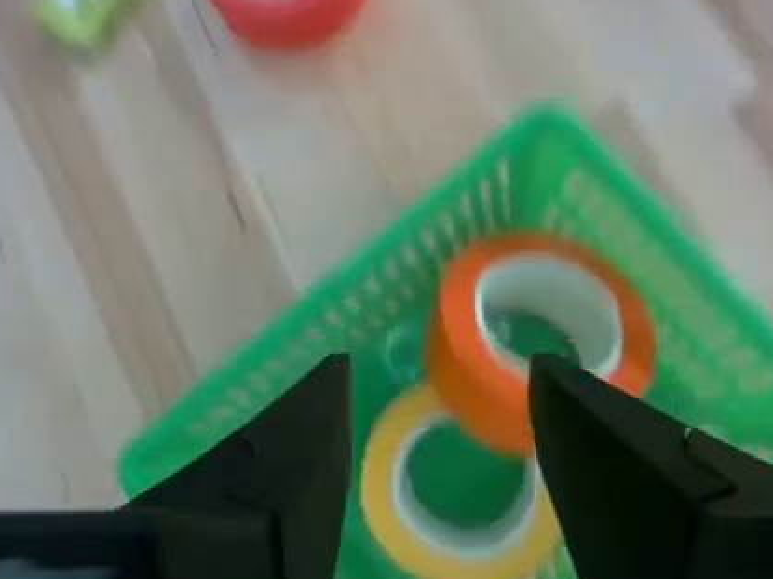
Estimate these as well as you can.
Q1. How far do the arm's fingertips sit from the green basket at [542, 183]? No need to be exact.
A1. About 4 inches.

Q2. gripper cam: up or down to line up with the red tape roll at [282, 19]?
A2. Up.

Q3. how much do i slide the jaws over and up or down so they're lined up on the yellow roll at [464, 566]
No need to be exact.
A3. 0 inches right, 3 inches down.

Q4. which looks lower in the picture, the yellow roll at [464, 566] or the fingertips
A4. The yellow roll at [464, 566].

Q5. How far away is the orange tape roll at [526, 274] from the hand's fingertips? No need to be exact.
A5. About 3 inches.

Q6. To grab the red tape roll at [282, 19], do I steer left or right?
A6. Left.

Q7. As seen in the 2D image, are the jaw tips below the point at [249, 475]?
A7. No.

